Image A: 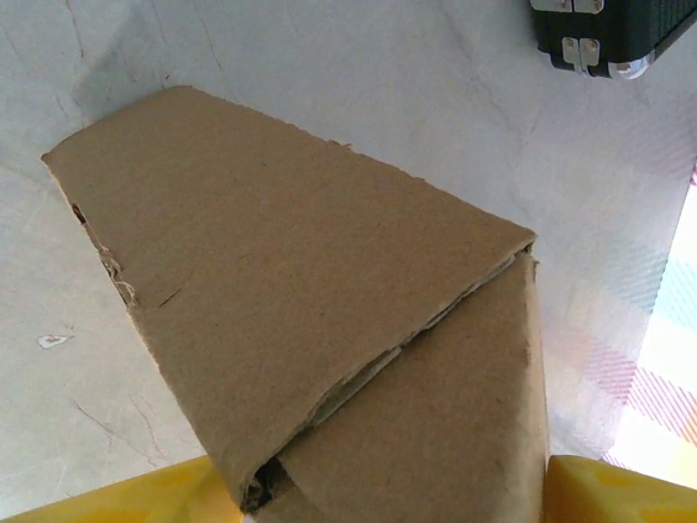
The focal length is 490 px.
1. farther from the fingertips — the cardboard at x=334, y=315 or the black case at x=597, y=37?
the black case
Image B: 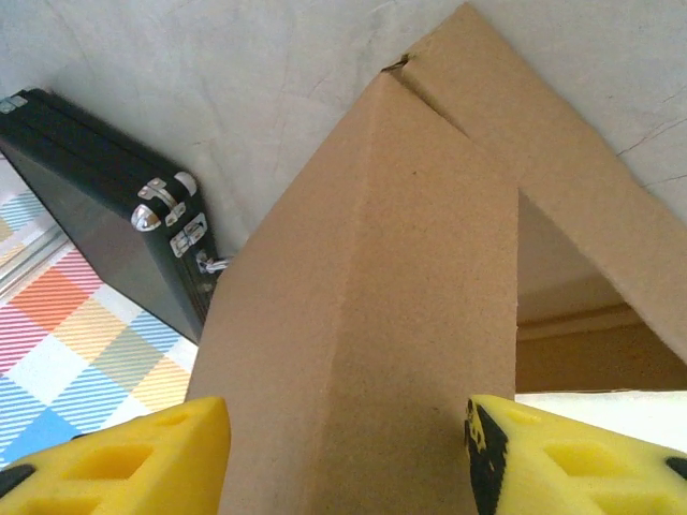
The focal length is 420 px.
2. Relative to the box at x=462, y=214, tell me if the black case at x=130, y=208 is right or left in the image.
left
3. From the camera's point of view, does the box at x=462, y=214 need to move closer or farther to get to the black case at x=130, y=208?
farther
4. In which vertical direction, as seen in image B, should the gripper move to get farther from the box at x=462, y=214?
down
